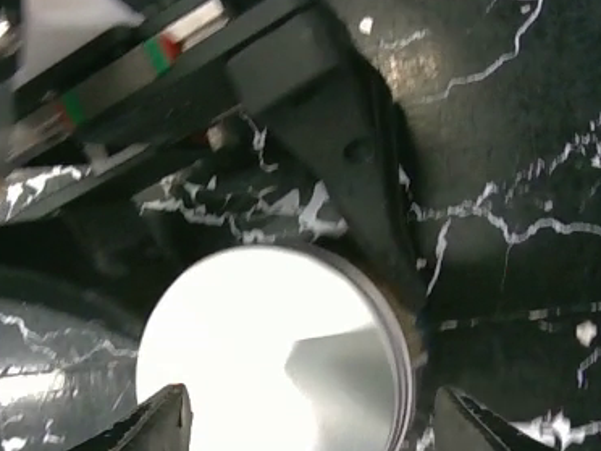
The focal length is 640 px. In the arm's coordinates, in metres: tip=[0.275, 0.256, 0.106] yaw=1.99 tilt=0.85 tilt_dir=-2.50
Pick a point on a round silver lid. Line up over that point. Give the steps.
Round silver lid: at (288, 351)
Spot straight below the gripper: (334, 384)
Gap right in the image ≈ -0.014 m
Gap up in the image ≈ 0.008 m
Image right, in the arm's axes = (cos(yaw), sin(yaw)) = (cos(1.99), sin(1.99)) = (-0.407, 0.913)
Image up, in the arm's axes = (-sin(yaw), cos(yaw)) = (-0.913, -0.407)
Move = gap right × image right + gap up × image up = -0.014 × (-0.407, 0.913) + 0.008 × (-0.913, -0.407) = (-0.002, -0.016) m
Target = tip + move = (0.275, 0.256) + (-0.002, -0.016) = (0.273, 0.240) m
Distance to move = √((-0.002)² + (-0.016)²) = 0.016 m
Lined up to begin with (within 0.02 m)? 0.016 < 0.02, so yes
